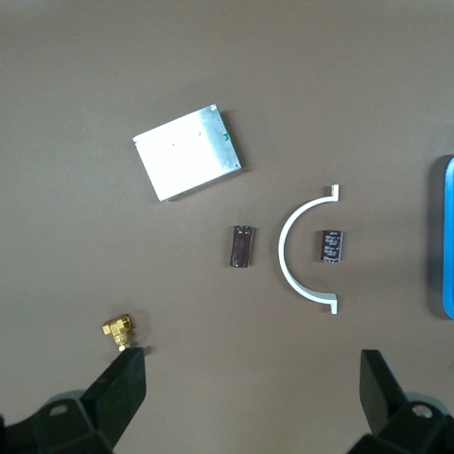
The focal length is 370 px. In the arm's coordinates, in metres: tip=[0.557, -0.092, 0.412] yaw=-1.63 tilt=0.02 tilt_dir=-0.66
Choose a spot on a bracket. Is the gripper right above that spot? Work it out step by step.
Bracket: at (283, 250)
Going straight down, the gripper lands at: (266, 251)
Offset right in the picture ≈ 0.026 m
Offset up in the picture ≈ 0.002 m
Picture right, in the arm's axes = (cos(yaw), sin(yaw)) = (cos(-1.63), sin(-1.63)) = (-0.059, -0.998)
Picture up, in the arm's axes = (-sin(yaw), cos(yaw)) = (0.998, -0.059)
Move = offset right · picture right + offset up · picture up = 0.026 · (-0.059, -0.998) + 0.002 · (0.998, -0.059) = (0.000, -0.026) m
New position = tip + move = (0.557, -0.092) + (0.000, -0.026) = (0.557, -0.118) m
Distance to move = √(0.000² + (-0.026)²) = 0.026 m
Lined up (within 0.02 m)? 0.026 ≥ 0.02, so no
